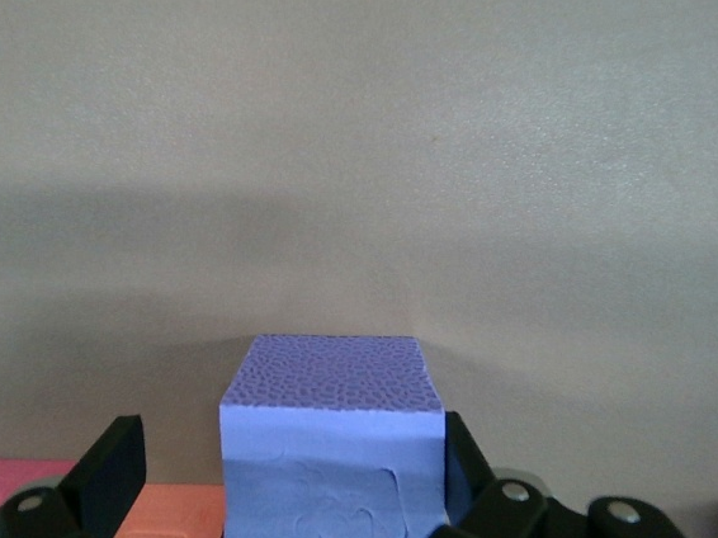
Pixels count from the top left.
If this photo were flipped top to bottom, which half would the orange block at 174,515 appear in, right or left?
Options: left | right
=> left
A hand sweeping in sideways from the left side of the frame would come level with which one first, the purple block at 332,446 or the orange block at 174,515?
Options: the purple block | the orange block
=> the orange block
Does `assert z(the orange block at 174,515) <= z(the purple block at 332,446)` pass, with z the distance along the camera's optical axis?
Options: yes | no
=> no
